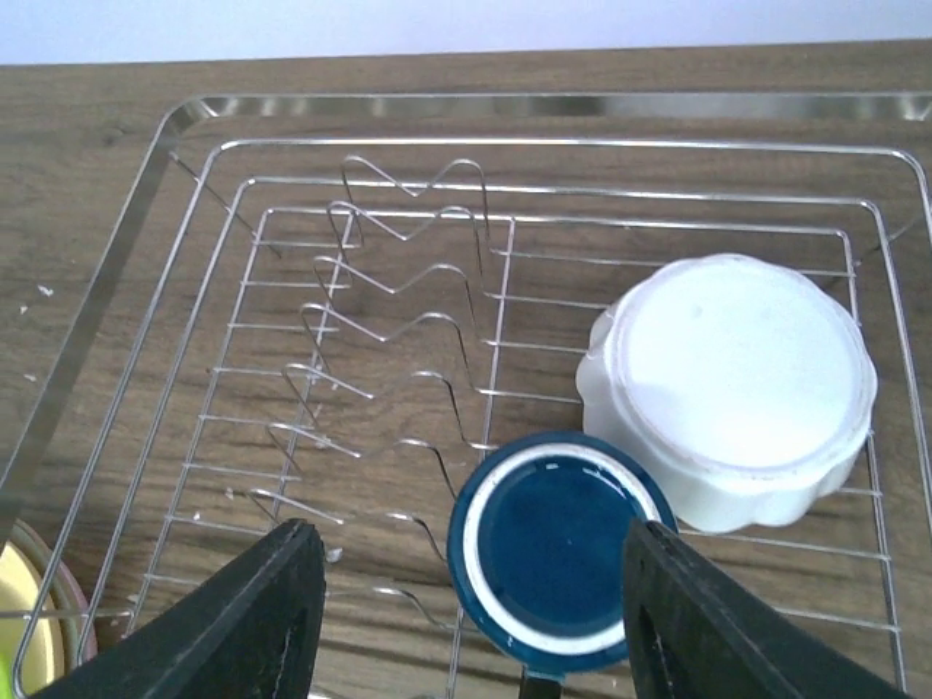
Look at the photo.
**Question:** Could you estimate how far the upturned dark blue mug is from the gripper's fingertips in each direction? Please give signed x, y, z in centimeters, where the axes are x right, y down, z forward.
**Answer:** (3.3, 3.7, 10.6)

